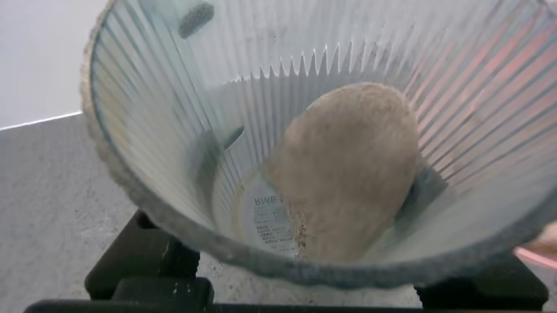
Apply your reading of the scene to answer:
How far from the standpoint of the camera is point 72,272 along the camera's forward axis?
0.31 meters

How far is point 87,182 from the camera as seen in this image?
1.198ft

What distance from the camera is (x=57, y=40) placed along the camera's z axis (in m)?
0.33

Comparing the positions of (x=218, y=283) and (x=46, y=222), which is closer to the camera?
(x=218, y=283)

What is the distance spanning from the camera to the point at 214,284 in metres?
0.26

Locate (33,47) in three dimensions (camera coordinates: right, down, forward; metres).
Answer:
(-0.288, -0.130, 0.335)

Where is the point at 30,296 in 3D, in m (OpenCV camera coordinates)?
(-0.269, 0.157, 0.308)

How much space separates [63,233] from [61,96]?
0.673ft

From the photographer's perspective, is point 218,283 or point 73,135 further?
point 73,135

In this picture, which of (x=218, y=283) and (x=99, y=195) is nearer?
(x=218, y=283)

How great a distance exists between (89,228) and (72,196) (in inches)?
2.44

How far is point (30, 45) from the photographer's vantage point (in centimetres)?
33.4

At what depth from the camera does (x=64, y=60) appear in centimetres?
35.1

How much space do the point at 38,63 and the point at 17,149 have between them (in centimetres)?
17.4

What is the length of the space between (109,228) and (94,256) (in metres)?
0.03

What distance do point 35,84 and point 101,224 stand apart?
0.760 ft

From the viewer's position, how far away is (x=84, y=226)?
0.33 meters

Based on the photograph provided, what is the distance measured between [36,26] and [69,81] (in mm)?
85

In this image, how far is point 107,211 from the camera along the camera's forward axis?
33.3cm

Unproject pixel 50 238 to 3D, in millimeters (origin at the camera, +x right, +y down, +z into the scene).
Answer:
(-270, 101, 338)

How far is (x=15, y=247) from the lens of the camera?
0.35 m
